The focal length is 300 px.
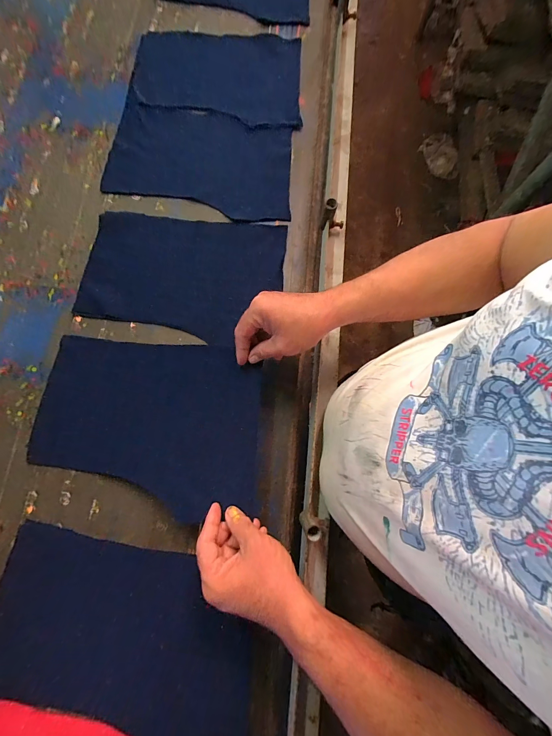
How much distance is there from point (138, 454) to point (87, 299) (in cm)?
28.1

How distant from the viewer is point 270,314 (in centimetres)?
35.3

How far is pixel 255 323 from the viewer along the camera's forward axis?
14.51 inches

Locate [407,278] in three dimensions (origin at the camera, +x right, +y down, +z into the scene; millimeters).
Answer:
(157, -107, 357)

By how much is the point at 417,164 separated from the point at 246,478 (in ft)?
5.873

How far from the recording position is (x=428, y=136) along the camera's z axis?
1683 mm

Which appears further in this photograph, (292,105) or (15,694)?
(292,105)

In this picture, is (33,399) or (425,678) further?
(33,399)

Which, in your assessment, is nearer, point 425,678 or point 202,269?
point 425,678

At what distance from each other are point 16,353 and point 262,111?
623 mm

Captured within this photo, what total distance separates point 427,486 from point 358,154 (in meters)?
1.722

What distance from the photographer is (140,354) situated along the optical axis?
1.573 feet

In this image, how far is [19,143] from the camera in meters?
0.588

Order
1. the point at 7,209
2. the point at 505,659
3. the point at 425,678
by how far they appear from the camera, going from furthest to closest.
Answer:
the point at 7,209 → the point at 425,678 → the point at 505,659

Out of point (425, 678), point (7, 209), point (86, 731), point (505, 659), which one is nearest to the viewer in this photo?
point (505, 659)

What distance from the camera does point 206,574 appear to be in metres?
0.314

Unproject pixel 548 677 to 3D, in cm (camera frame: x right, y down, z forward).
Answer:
(15.7, 17.8, 17.2)

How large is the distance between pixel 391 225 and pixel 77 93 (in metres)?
1.417

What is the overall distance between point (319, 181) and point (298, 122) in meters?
0.121

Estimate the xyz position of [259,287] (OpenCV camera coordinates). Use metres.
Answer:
(-0.029, -0.139, 0.517)

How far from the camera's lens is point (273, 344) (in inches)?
14.64

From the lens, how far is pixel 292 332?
35.7 centimetres

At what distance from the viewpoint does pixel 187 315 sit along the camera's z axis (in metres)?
0.506
